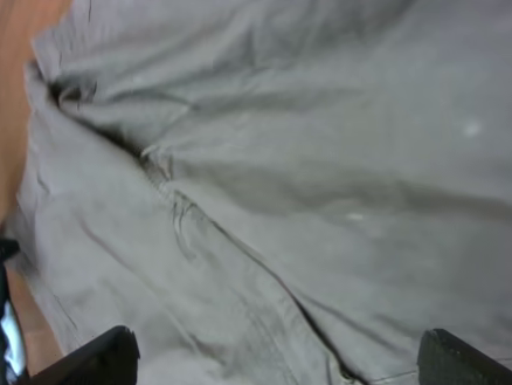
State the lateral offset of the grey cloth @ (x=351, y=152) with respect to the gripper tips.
Should be 42 mm to the right.
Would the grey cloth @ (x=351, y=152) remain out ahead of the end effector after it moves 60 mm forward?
Yes.
